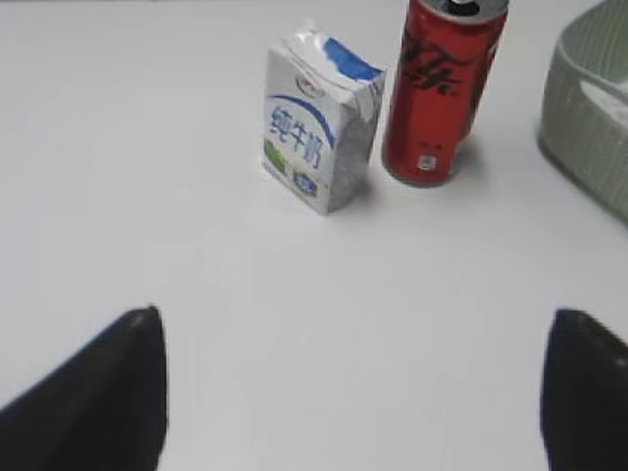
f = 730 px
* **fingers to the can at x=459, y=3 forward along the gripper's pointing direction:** 31.3 cm
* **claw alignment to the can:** right by 6.1 cm and up by 1.6 cm
